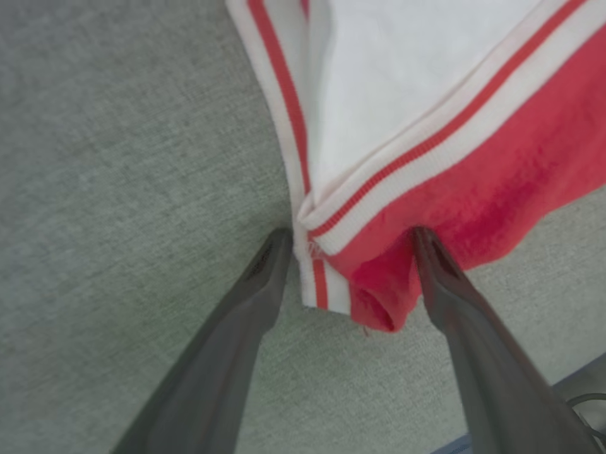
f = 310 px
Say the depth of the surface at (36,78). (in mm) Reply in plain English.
From the viewpoint of this photo, the surface at (36,78) is 73 millimetres away.
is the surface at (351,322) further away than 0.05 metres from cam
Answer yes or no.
yes
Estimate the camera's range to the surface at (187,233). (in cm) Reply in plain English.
From the lens, the surface at (187,233) is about 8.9 centimetres away.
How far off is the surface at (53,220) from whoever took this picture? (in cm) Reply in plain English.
In this image, the depth of the surface at (53,220) is roughly 8.5 centimetres.
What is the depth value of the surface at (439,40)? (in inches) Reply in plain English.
The surface at (439,40) has a depth from the camera of 2.8 inches.
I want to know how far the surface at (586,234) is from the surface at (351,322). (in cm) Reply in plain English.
The 3D distance between the surface at (586,234) and the surface at (351,322) comes to 9.6 centimetres.
